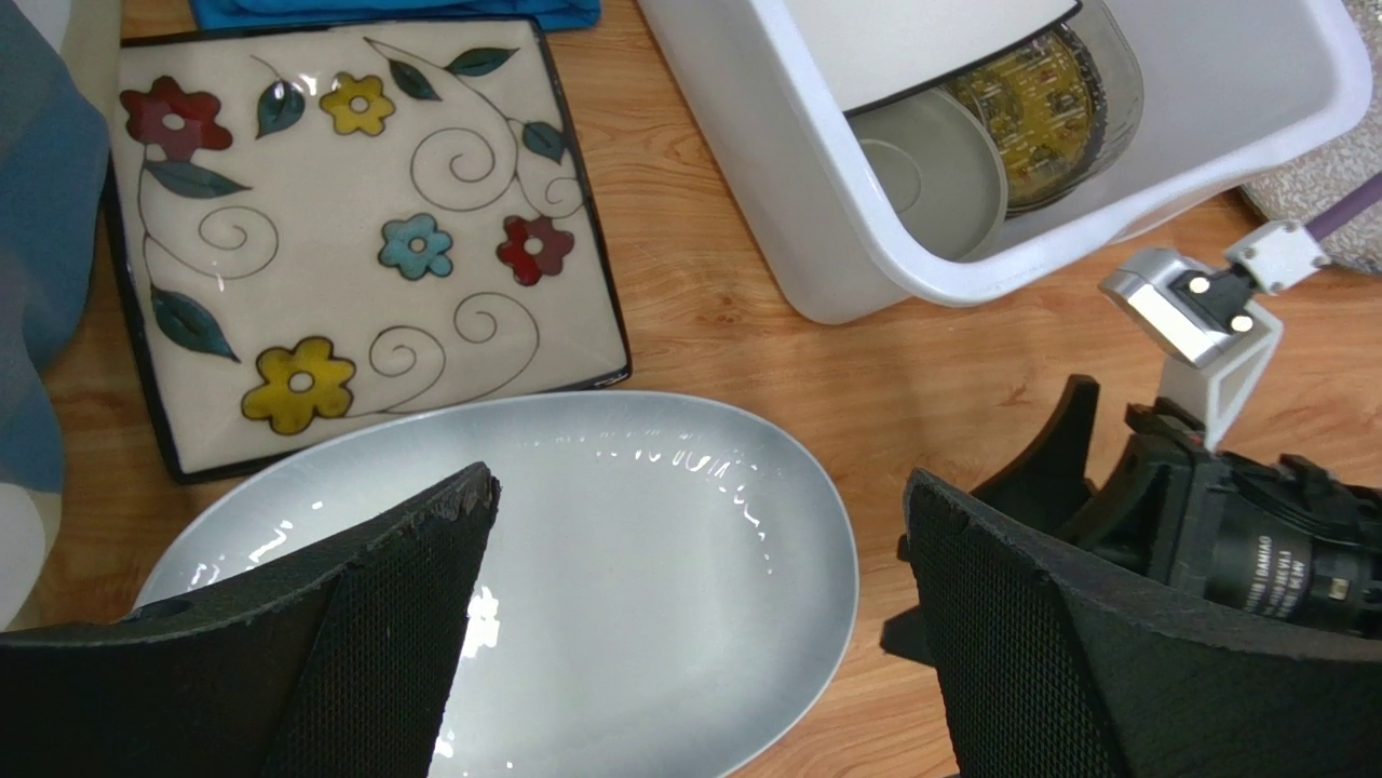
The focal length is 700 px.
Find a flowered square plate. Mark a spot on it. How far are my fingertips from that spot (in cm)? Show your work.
Where the fingertips would meet: at (697, 485), depth ≈ 14.9 cm
Flowered square plate: at (362, 263), depth ≈ 34.4 cm
Ahead = object depth - fingertip depth = 34.4 - 14.9 = 19.5 cm
Right of the fingertips ≈ -16.6 cm
Down from the fingertips ≈ -8.5 cm
Distance = √(ahead² + right² + down²) = √(19.5² + (-16.6)² + (-8.5)²) = 27.0 cm
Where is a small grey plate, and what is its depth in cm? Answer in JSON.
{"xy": [664, 606], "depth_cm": 36.0}
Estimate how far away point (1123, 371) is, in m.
0.47
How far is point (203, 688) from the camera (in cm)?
6.2
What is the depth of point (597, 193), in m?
0.39
